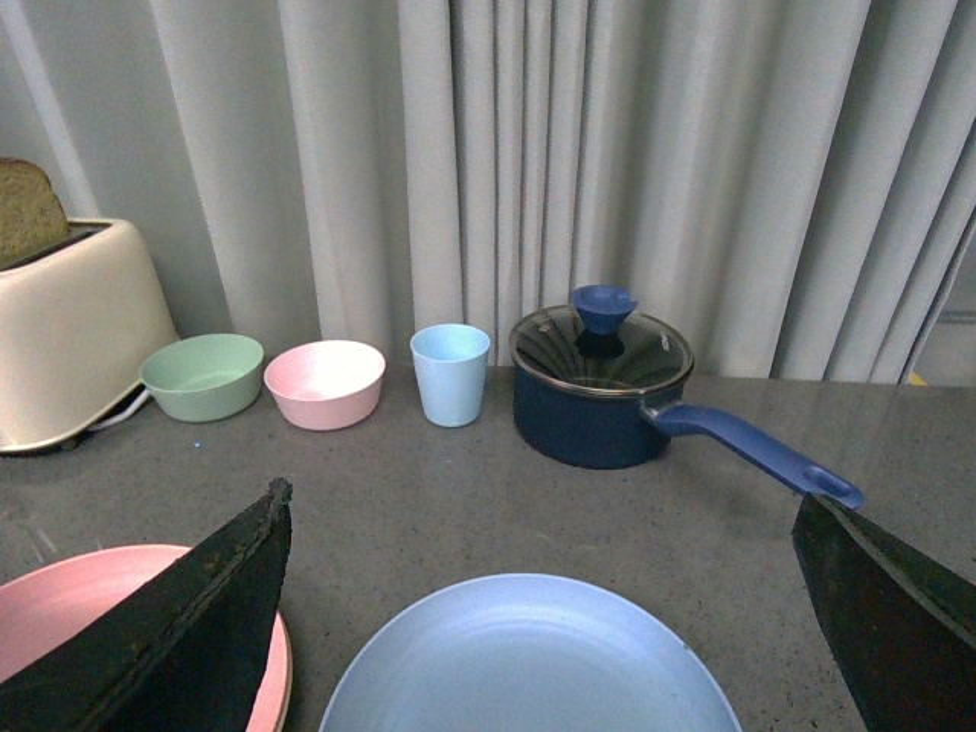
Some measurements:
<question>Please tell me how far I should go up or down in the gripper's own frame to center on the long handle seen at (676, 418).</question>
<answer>It's 19.3cm down.</answer>
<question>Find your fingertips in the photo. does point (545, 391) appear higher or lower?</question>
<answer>Point (545, 391) is higher in the photo.</answer>
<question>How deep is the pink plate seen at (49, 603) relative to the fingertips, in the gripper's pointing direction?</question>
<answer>Looks like 17.9cm.</answer>
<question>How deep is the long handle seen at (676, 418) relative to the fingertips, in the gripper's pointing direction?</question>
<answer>Looks like 31.0cm.</answer>
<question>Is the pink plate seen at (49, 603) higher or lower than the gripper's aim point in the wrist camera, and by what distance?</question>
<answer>It's 24.6cm down.</answer>
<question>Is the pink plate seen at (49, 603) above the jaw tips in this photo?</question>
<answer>No.</answer>
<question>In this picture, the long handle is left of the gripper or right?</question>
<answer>Right, no doubt.</answer>
